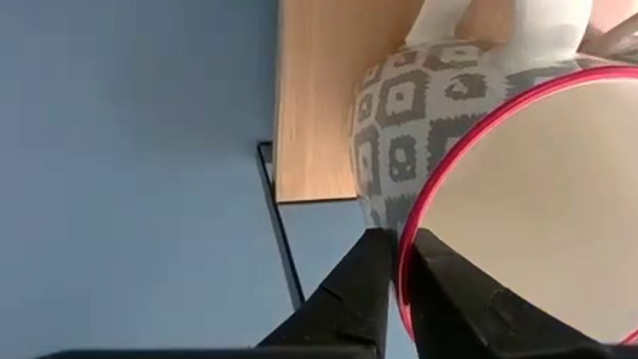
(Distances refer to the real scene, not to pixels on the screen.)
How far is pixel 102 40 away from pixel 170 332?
0.531 ft

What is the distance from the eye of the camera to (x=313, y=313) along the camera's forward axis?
6.7cm

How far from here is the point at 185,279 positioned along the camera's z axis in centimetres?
25.7

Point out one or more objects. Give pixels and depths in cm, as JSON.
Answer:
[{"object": "patterned mug", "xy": [535, 178], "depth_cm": 11.7}]

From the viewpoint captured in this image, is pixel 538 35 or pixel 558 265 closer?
pixel 538 35

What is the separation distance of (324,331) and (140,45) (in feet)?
0.56

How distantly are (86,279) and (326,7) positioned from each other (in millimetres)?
179

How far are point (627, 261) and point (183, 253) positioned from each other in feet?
0.66

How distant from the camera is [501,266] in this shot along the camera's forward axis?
4.90 inches

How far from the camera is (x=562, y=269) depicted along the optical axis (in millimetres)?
123

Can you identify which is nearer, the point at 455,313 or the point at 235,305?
the point at 455,313

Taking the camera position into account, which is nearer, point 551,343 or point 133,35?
point 551,343

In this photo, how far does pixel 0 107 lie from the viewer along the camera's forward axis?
19.7cm

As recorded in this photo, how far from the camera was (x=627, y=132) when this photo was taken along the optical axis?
0.339ft

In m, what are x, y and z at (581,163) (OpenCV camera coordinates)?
(0.067, -0.004, 0.112)

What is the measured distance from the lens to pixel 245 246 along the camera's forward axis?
256 millimetres

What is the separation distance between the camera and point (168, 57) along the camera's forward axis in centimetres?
20.3

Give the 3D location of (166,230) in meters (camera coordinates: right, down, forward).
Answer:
(-0.075, 0.026, 0.241)
